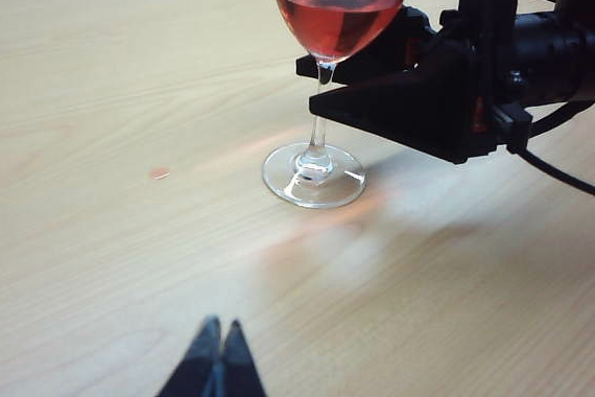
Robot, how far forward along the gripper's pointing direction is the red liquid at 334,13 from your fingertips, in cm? 15.7 centimetres.
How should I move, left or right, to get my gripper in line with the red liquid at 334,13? Right.
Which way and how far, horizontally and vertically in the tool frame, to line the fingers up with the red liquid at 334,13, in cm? 3.8 centimetres to the right and 2.7 centimetres up.
